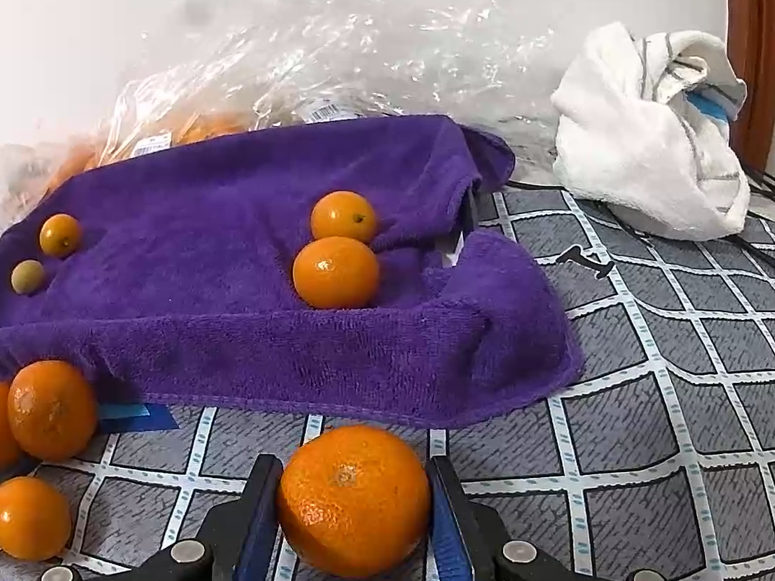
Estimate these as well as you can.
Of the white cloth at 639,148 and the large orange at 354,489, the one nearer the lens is the large orange.
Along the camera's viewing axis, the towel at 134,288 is 22.8 centimetres out.
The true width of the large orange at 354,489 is 3.8 centimetres.
